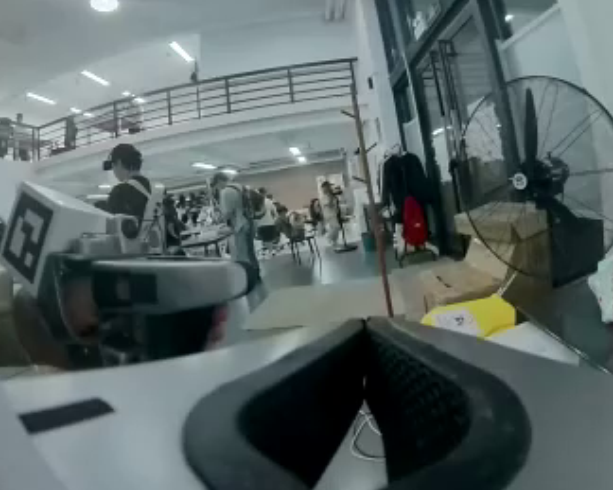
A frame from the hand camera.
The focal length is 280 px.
Say how much deeper pixel (347,46) sits than pixel (320,292). Answer in cm.
approximately 117 cm
Does the gap between the lens and pixel (305,120) exceed 1000 cm?
nope
Measured from the camera, is pixel (430,89) farther than pixel (190,197)?
nope
Camera-to-pixel (354,59) range, in cm?
approximately 450 cm
